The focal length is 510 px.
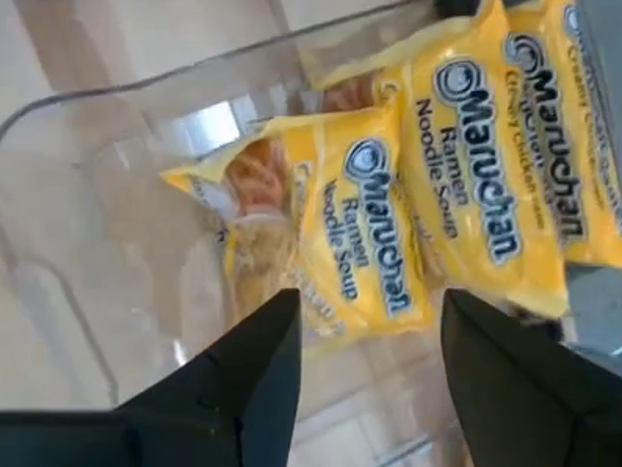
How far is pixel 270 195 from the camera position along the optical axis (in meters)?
0.24

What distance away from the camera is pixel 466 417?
0.292 feet

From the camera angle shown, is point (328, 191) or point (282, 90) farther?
point (282, 90)

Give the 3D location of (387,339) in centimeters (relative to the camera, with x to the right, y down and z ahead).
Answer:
(5.1, 7.0, 33.3)

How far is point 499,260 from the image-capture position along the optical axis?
0.24m

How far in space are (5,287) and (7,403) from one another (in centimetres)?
6.3

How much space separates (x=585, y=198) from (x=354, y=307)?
0.401ft

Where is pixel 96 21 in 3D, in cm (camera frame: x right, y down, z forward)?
(-11.1, -10.9, 25.9)

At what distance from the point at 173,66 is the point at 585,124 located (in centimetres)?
20.8

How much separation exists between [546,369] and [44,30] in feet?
0.91

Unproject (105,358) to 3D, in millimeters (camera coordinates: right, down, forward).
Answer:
(-114, 69, 283)

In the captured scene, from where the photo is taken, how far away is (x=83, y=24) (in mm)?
257

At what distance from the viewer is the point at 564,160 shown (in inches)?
8.81

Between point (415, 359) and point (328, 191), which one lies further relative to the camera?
point (415, 359)

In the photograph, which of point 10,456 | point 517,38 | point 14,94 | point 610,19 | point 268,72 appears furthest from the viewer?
point 610,19

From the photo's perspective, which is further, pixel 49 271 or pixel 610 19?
pixel 610 19

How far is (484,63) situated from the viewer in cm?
21.6

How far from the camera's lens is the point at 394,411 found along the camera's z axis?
0.34 meters

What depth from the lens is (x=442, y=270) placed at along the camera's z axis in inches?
10.38

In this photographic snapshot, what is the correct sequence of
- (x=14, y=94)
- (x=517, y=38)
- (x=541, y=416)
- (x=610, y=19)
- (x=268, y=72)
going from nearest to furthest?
(x=541, y=416) → (x=517, y=38) → (x=14, y=94) → (x=268, y=72) → (x=610, y=19)

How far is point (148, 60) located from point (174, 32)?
2.1cm

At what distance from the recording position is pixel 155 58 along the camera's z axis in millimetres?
270
